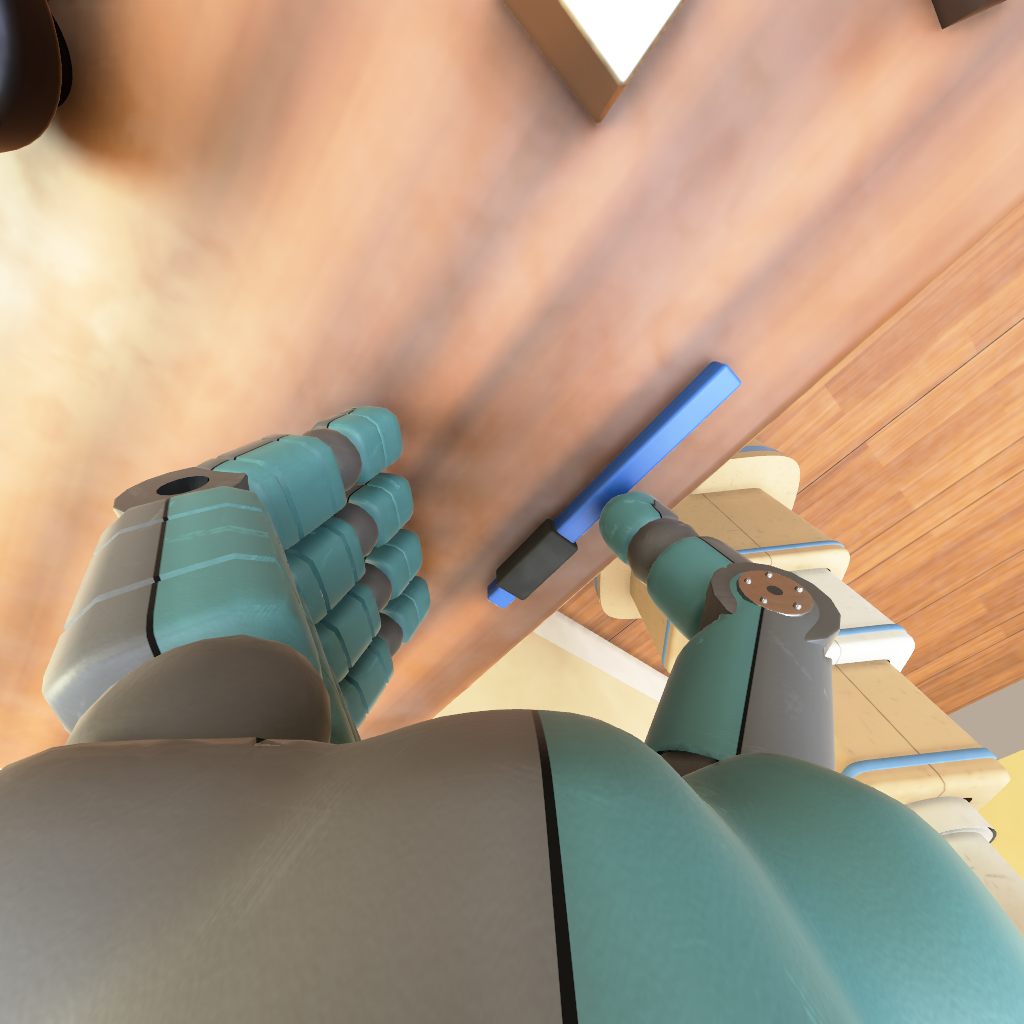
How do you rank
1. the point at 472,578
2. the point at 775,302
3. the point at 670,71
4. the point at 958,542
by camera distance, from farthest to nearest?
the point at 958,542 > the point at 472,578 > the point at 775,302 > the point at 670,71

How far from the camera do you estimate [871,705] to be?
1.776 ft

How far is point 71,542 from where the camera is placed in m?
0.190

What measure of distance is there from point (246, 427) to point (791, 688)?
0.210 meters

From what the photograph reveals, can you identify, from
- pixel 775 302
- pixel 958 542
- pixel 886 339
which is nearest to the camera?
pixel 775 302

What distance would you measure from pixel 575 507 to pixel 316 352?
0.431 ft

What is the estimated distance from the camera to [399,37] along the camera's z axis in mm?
113

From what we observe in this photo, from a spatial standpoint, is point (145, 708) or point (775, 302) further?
point (775, 302)

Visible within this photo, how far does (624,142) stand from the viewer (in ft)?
0.418

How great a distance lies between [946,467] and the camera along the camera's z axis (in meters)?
1.196

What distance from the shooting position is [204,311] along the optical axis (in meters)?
0.144

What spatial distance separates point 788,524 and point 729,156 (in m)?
0.865

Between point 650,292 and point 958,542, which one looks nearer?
point 650,292

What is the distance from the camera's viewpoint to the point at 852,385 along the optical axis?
104.5 cm

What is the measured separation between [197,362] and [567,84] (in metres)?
0.165

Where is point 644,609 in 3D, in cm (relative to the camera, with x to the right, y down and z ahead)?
(34.5, 25.4, 98.9)

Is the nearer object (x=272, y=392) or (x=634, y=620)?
(x=272, y=392)

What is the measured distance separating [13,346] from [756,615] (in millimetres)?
276

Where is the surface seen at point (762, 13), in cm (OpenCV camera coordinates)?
(7.6, -15.1, 11.5)

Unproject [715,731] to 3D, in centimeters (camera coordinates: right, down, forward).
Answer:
(4.0, 4.3, 7.5)

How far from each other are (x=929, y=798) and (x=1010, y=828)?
10.046 feet

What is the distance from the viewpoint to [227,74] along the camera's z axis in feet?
0.375

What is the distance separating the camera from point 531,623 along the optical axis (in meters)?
0.238
